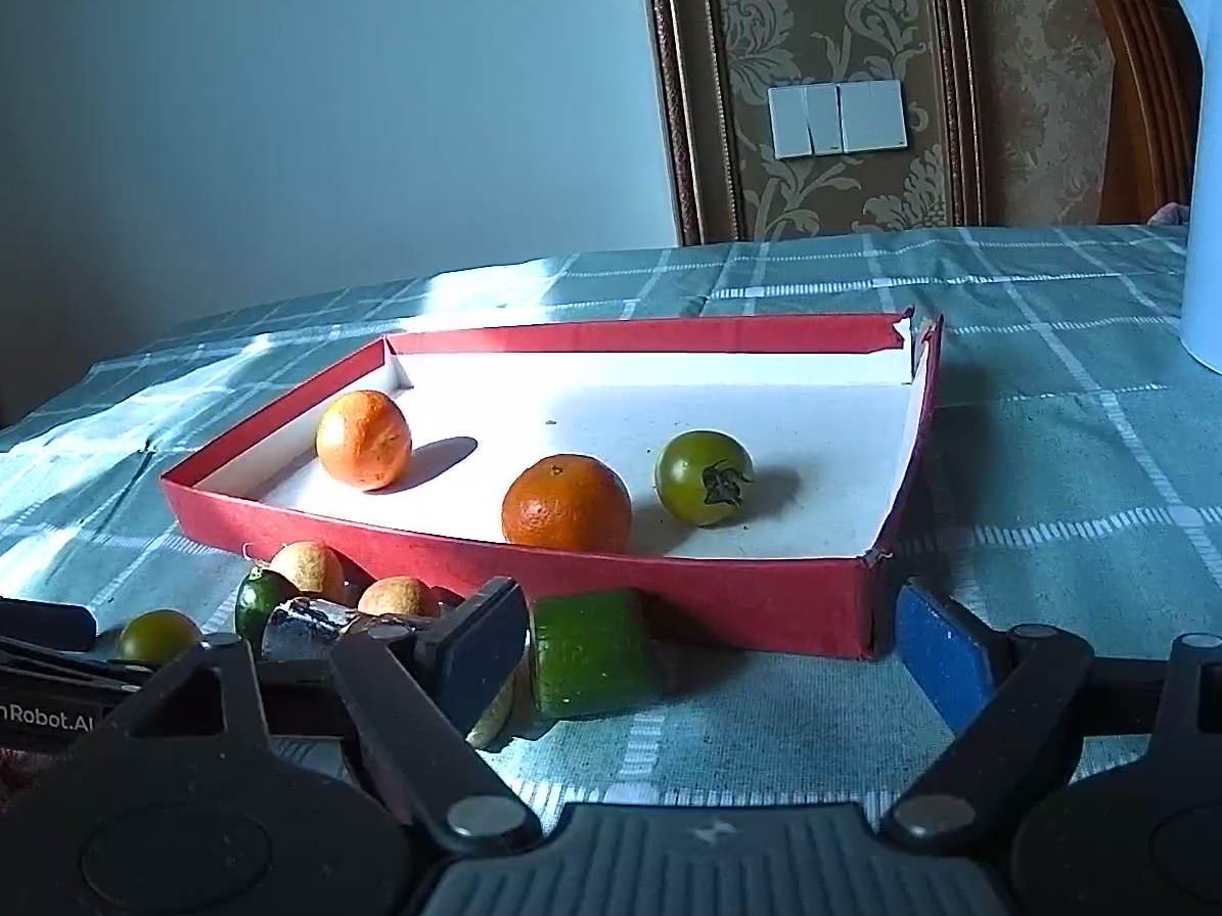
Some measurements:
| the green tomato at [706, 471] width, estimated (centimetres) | 3.4 |
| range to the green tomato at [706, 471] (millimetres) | 260 |
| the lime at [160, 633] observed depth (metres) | 0.193 |
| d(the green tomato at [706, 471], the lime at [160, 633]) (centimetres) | 19.6 |
